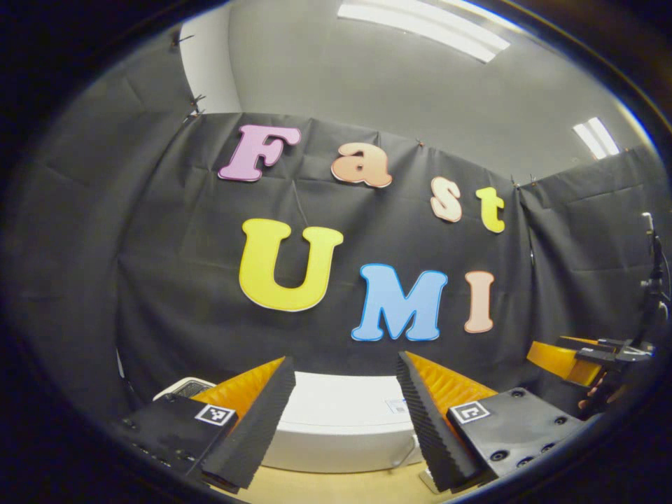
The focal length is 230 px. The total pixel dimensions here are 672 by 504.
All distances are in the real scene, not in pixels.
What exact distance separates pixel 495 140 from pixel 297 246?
218.6cm

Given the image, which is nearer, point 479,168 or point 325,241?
point 325,241

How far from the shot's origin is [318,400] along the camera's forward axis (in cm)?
41.0

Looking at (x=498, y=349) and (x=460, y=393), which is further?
(x=498, y=349)

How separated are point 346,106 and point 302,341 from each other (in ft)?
7.30

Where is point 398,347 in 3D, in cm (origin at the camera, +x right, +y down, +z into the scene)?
(22.9, 40.0, 73.4)

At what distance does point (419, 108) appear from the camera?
61.07 inches

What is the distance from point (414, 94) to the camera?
56.48 inches

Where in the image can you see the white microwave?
(341,427)

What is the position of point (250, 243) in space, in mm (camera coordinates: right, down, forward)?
(-289, -32, 723)

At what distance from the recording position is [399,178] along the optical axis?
0.91 meters

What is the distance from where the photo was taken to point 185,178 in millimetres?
708

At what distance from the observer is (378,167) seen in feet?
2.96

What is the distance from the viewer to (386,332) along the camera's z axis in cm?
74.3

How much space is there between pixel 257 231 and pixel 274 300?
0.27m

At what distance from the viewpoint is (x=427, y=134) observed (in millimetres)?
1757

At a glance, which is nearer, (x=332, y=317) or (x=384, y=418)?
(x=384, y=418)

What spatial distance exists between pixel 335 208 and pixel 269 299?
0.44 m
